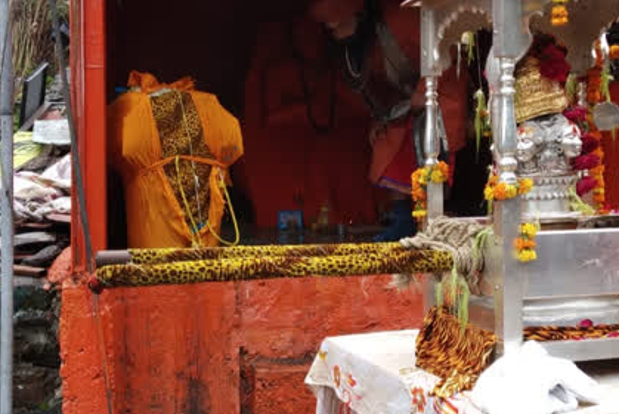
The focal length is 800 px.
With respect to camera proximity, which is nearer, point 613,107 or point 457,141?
point 613,107

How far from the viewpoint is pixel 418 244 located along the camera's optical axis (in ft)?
7.65

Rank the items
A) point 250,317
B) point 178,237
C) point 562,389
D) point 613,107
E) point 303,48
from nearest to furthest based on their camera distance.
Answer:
1. point 562,389
2. point 613,107
3. point 250,317
4. point 178,237
5. point 303,48

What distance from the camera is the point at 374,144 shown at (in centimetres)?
584

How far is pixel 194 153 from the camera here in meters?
4.84

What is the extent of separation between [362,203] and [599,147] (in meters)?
4.44

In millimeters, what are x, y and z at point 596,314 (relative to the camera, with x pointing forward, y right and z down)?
(2089, 754, 282)

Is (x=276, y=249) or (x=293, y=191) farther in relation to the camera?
(x=293, y=191)

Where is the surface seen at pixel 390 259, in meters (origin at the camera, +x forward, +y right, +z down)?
(2.22, 0.23, 0.15)

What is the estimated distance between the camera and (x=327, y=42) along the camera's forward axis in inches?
242

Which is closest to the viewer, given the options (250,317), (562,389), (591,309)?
(562,389)

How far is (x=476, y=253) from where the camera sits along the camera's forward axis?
2.06m

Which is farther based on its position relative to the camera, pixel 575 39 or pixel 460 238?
pixel 575 39

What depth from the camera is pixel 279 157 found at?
21.6 ft

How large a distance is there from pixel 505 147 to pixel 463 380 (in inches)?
22.9

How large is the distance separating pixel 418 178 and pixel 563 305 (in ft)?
2.35

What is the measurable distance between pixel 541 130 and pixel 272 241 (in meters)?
3.85

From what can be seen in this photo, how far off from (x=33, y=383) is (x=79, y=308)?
33.1 inches

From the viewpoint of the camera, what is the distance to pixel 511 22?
1.94 m

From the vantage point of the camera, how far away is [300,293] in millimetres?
4008

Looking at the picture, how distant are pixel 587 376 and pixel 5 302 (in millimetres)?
2720

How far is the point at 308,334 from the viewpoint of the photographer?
13.2 ft

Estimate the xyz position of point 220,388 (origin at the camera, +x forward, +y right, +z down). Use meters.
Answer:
(3.84, -0.42, 0.87)
